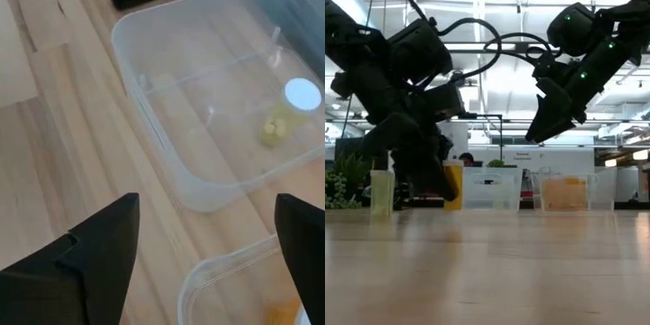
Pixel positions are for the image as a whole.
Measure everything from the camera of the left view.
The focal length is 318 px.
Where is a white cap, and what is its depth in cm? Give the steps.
Pixel: (301, 95)
Opposite edges: (285, 94), (321, 94)
Apparent span = 321 - 285 = 36 px
Real span ≈ 2.6 cm
Depth = focal length * real span / apparent span = 318 * 2.6 / 36 = 23.0 cm
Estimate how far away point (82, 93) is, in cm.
28.2
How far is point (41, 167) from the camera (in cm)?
24.7
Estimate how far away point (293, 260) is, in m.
0.09
